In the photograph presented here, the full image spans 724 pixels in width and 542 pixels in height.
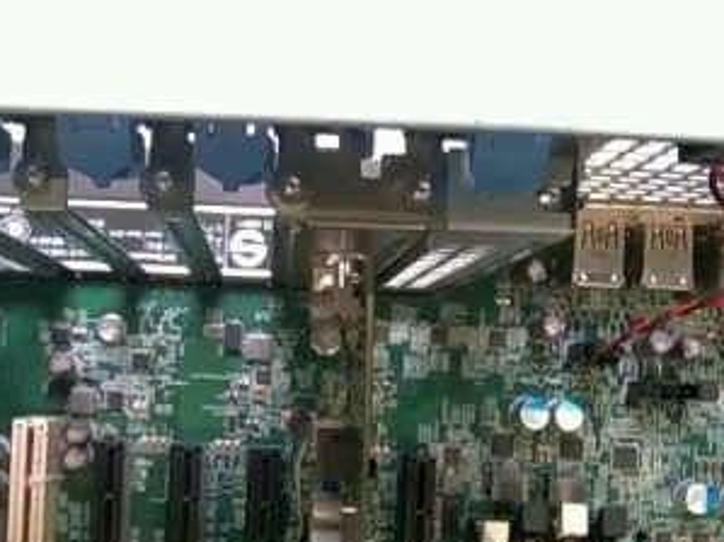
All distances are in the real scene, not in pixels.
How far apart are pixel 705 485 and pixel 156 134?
18.9cm

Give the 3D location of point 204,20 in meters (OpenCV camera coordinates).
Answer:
(-0.018, -0.029, 0.111)

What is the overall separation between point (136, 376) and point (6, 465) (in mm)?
43

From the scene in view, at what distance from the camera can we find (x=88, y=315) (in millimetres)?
255

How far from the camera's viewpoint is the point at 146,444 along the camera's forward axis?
0.830ft

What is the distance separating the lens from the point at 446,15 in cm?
11.4

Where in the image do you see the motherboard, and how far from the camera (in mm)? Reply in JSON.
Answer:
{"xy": [647, 441], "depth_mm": 267}

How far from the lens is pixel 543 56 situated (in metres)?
0.115

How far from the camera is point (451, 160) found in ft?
0.513

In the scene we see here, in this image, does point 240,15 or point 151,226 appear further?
point 151,226

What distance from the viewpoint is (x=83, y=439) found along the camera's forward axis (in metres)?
0.244

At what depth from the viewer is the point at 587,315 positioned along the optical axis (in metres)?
0.268

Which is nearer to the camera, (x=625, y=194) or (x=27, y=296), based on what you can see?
(x=625, y=194)

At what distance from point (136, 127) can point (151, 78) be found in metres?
0.034

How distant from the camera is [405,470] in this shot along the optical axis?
249mm

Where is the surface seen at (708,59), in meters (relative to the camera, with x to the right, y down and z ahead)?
(0.040, -0.024, 0.117)

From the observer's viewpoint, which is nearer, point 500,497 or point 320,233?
point 320,233

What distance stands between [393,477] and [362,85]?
16.5 centimetres
